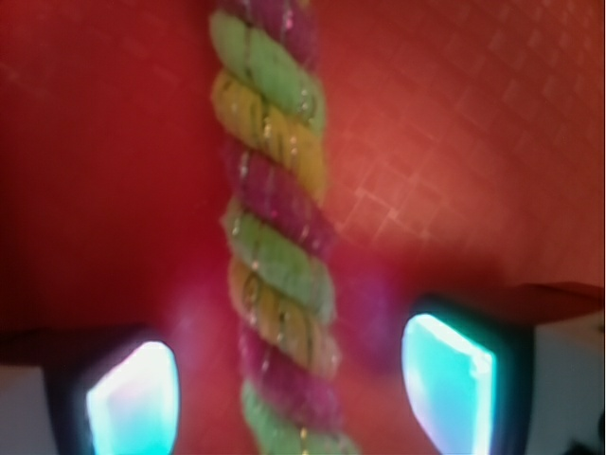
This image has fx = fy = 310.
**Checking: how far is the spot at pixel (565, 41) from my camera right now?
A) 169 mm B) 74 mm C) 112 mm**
B

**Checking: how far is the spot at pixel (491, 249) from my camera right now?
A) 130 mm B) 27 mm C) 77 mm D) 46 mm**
C

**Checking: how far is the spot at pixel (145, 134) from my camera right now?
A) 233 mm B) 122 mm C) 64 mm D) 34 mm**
C

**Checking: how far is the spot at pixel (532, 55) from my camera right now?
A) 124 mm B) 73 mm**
B

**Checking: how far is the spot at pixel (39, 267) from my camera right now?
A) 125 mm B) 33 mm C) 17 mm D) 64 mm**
D

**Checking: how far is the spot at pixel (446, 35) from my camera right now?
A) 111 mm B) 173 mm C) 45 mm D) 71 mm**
D

